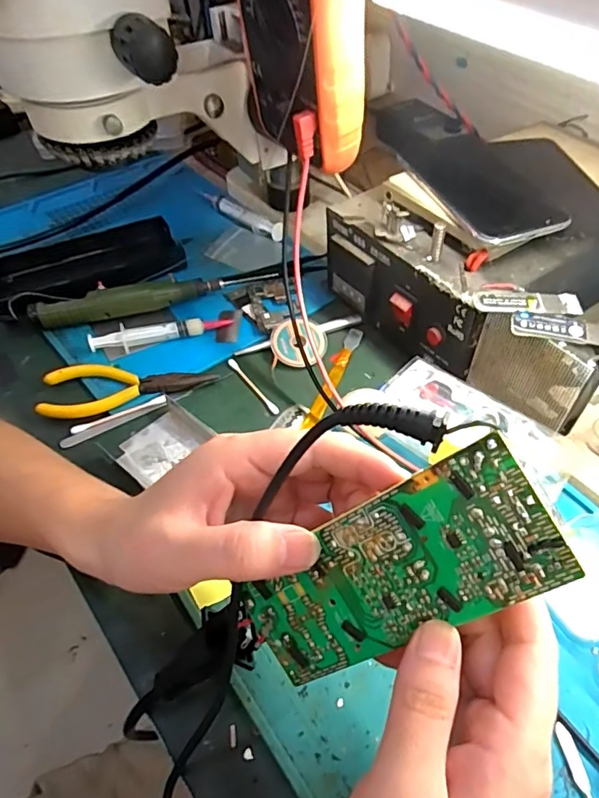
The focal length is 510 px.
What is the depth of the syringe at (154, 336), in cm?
43.7
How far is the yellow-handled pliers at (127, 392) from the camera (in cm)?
40.7
